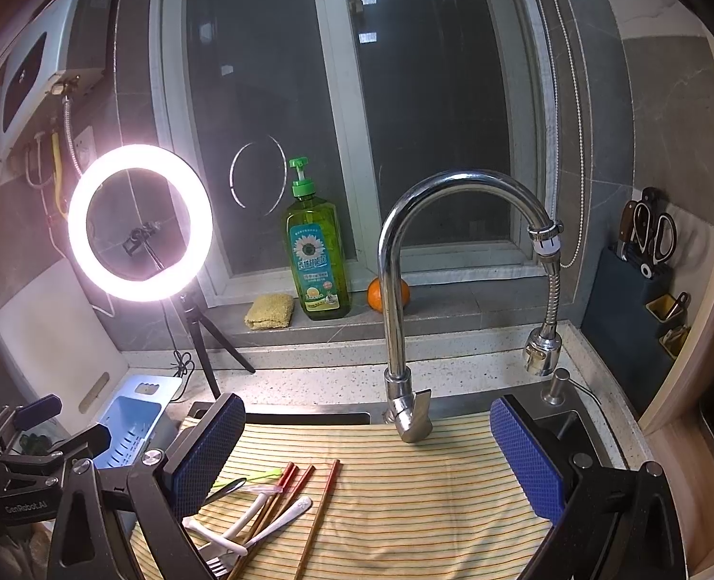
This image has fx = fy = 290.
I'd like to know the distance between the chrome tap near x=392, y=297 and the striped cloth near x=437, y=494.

232 millimeters

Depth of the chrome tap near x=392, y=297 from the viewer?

308 millimeters

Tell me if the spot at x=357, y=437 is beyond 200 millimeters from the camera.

yep

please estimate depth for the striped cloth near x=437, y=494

267 millimeters

